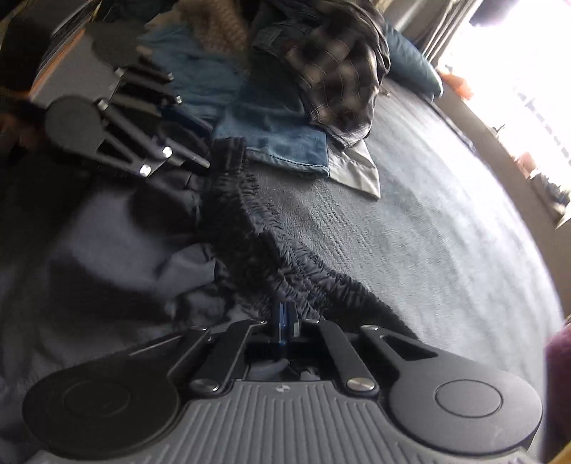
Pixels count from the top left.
Give the 3D distance separating point x=222, y=130 and the waistband at x=249, y=242. [centimetres] About 14.9 centimetres.
So which is further, point x=191, y=178 or the waistband at x=249, y=242? Point x=191, y=178.
Point x=231, y=342 — depth? [centimetres] I'd say 7.9 centimetres.
